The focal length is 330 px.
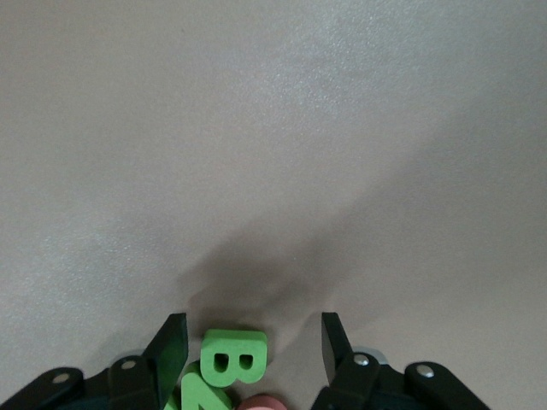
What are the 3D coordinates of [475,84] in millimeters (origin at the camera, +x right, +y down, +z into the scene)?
(92, -57, 151)

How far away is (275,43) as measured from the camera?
0.484 ft

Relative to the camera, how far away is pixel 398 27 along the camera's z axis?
0.148m

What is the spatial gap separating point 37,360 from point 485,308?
0.223 m

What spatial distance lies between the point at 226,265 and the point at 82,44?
119 mm

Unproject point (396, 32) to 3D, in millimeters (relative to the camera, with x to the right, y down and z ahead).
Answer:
(54, -79, 148)

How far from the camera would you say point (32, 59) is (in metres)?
0.146

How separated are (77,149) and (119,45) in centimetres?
5.0

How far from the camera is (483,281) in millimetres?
162

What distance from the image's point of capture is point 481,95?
5.98 inches

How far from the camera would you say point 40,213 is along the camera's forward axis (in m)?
0.154

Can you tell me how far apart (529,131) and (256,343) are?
163mm

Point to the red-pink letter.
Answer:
(261, 403)

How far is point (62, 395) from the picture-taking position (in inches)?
3.80

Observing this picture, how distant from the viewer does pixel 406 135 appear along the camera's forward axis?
0.153 metres
